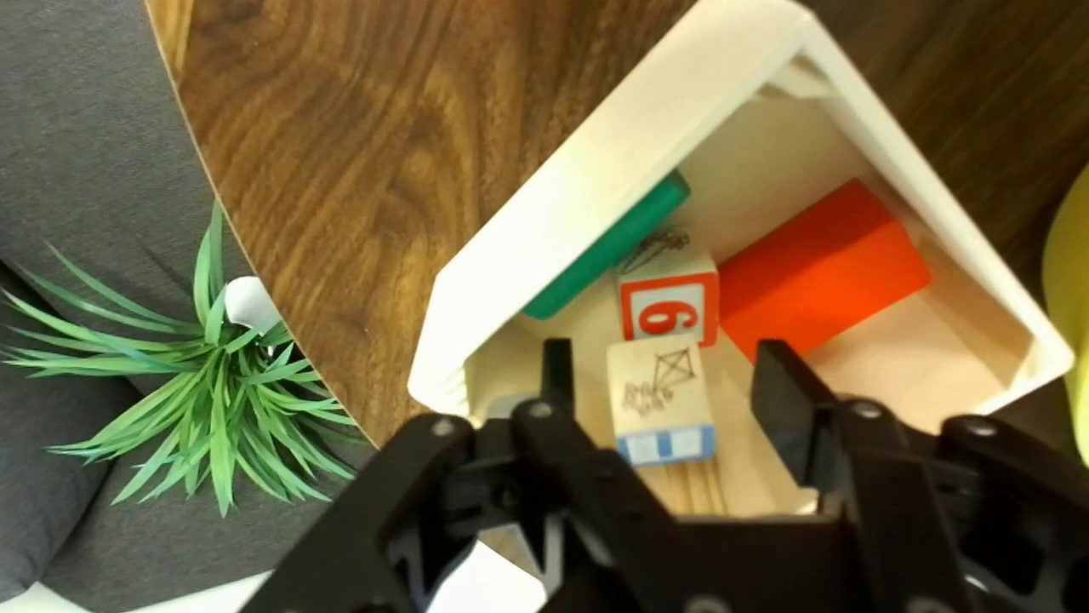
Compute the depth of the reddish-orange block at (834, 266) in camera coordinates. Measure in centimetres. 18.3 cm.
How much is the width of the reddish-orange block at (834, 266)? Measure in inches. 1.5 in.
